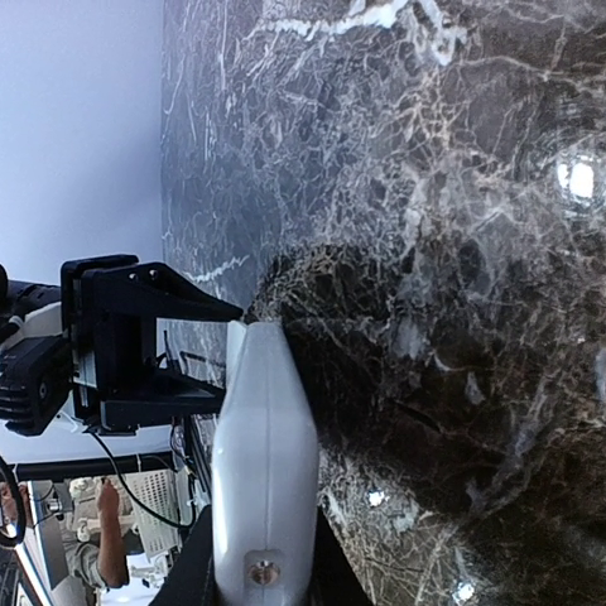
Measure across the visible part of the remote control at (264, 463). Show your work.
Physical span ≈ 1.6 cm
Edge pixels: (211, 463), (317, 463)
Apparent span = 317 − 211 = 106 px
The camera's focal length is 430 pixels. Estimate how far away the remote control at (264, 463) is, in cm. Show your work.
Distance from the camera = focal length × physical span ÷ apparent span = 430 × 1.6 ÷ 106 = 6.5 cm
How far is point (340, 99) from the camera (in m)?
0.121
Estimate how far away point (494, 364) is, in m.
0.074
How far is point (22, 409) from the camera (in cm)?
15.9
